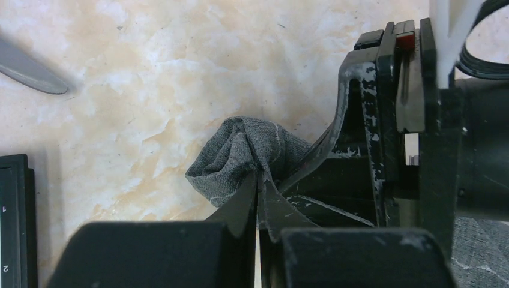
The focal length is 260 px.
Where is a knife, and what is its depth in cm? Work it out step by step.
Location: (20, 67)
Edges: (22, 83), (35, 61)
Size in pixels = sqrt((35 - 22)^2 + (83 - 61)^2) = 26 px
Physical size: about 1.8 cm
Distance from the camera = focal length * physical size / size in pixels = 260 * 1.8 / 26 = 18.0 cm
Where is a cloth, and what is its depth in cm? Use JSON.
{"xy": [251, 144], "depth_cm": 15.0}
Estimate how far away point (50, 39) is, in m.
0.196
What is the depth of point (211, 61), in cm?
20.6
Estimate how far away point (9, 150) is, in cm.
18.3
